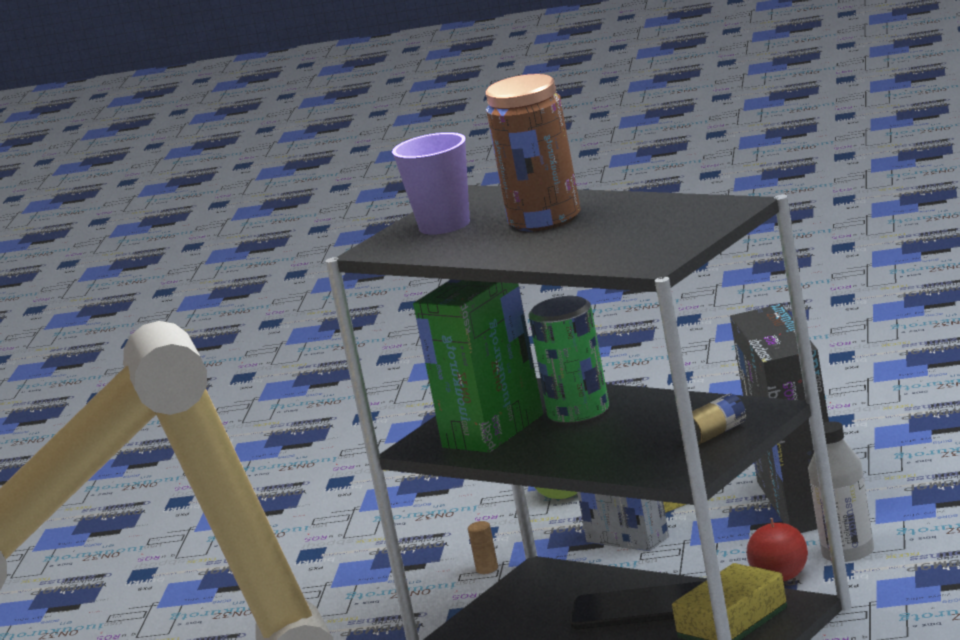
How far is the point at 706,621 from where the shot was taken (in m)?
3.046

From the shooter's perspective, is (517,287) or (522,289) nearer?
(517,287)

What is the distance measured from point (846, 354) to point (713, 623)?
82.1 cm

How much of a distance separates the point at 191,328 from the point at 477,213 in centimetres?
133.6

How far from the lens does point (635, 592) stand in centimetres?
318.9

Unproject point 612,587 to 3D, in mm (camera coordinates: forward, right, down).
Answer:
(3231, 144, 292)

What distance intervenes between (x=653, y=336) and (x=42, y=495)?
4.042ft

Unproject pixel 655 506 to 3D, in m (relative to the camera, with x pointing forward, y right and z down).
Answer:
(3.333, 0.197, 0.210)

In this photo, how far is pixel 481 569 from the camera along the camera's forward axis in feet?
11.005

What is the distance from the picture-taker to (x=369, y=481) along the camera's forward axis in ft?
12.066

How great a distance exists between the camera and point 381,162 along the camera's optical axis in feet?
16.343

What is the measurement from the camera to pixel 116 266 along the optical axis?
15.446 ft

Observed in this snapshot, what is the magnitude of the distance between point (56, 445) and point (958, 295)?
1.436 meters

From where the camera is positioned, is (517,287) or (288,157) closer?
(517,287)

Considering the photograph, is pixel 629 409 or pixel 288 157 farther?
pixel 288 157

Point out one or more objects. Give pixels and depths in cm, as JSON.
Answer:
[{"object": "bottle", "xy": [844, 497], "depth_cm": 318.9}, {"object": "can", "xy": [569, 359], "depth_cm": 306.5}]

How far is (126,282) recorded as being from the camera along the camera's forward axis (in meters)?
4.620

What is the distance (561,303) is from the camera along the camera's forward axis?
3086 mm
